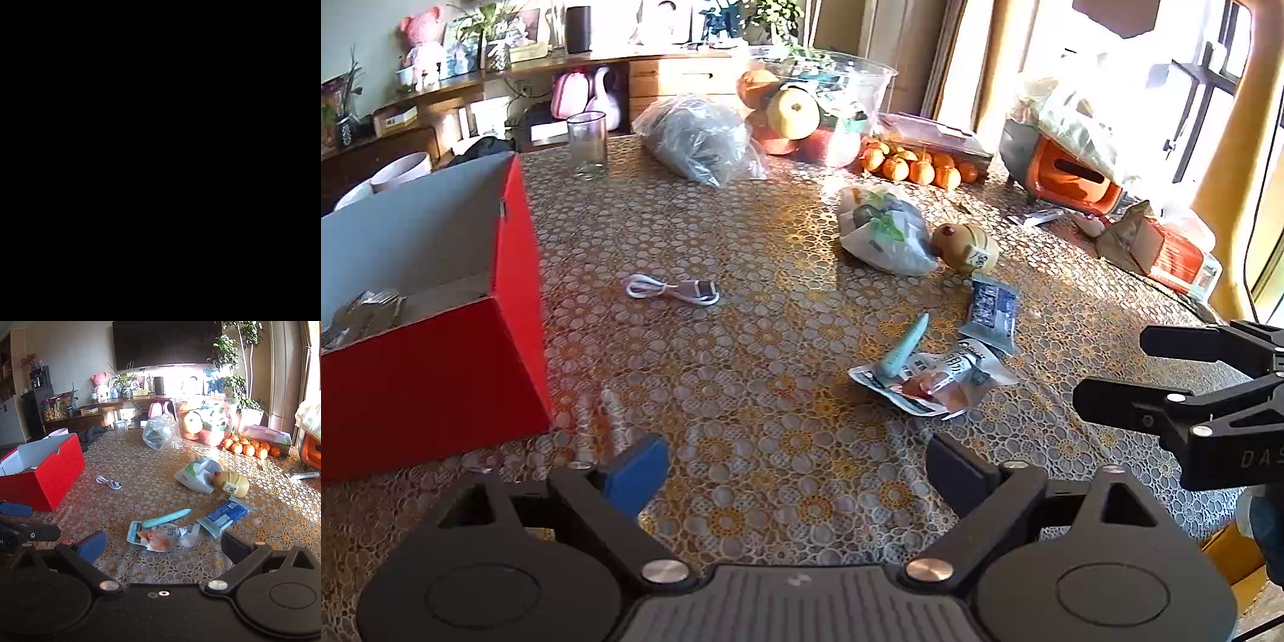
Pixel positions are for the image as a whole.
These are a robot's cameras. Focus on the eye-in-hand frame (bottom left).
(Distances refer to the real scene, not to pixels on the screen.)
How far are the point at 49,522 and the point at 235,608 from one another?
388 mm

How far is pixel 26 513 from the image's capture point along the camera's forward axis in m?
0.211

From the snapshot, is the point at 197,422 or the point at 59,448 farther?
the point at 197,422

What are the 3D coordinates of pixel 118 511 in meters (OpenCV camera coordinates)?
(-0.080, 0.058, 0.348)

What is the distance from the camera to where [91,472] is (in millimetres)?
494

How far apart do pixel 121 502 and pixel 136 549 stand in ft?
0.413

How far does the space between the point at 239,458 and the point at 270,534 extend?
0.283 meters

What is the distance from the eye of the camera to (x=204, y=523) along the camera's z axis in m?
0.292

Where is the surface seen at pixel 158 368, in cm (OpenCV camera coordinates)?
(-3.0, -124.5, 176.3)

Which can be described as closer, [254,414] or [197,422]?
[197,422]

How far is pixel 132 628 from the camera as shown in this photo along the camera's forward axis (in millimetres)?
37

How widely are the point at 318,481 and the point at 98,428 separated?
32.81 inches

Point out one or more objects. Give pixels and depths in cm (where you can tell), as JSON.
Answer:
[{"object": "white cable", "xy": [109, 483]}, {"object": "snack packet", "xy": [164, 536], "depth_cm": 26.9}, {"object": "teal pen-like stick", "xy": [165, 518], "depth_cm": 30.8}, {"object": "blue packet", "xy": [225, 515], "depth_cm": 29.3}, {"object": "red open box", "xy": [37, 486], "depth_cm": 31.6}]

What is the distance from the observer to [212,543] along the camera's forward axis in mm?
266

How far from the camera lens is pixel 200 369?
65.58 inches

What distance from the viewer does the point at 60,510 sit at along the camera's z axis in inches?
14.20

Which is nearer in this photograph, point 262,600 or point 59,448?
point 262,600

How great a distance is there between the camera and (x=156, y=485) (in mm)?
413
